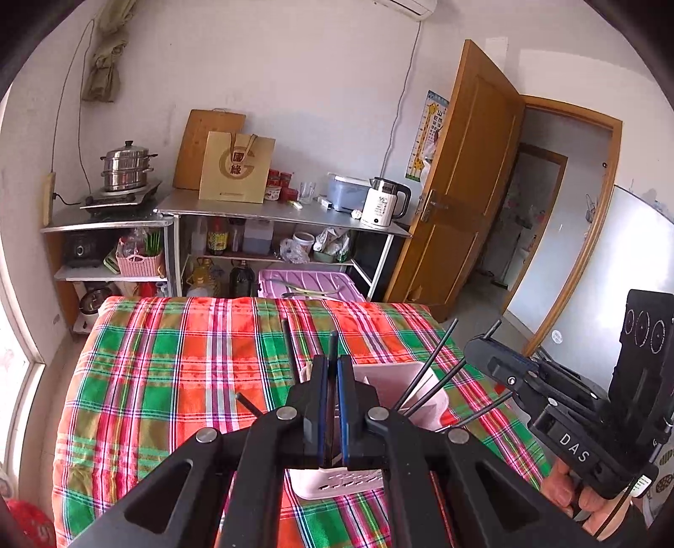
Can you see the kettle? Return JSON. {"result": true}
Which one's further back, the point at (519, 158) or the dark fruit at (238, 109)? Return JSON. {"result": null}
Find which of the point at (381, 126) and the point at (537, 247) lies farther from the camera. Return JSON. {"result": "point at (537, 247)"}
Checking: how far is the point at (314, 140) from the tabletop at (168, 371) (metres)? Return JSON. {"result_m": 1.38}
